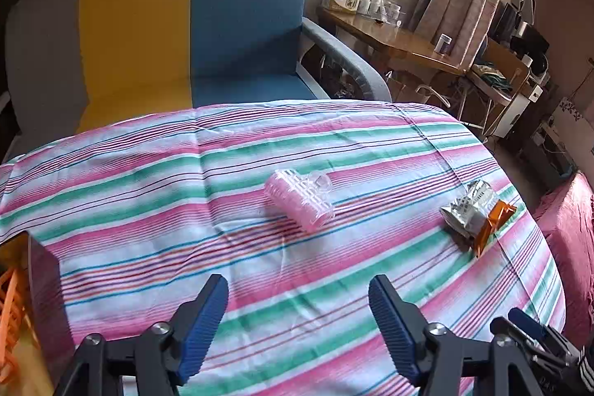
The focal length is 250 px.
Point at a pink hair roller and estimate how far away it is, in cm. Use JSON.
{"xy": [299, 199], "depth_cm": 22.7}
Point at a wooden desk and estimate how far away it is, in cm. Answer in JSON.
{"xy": [394, 38], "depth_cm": 72.3}
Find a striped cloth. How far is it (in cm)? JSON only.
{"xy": [262, 252], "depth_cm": 22.1}
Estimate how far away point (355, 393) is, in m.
0.160
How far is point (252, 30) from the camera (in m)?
0.635
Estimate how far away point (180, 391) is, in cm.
13.8
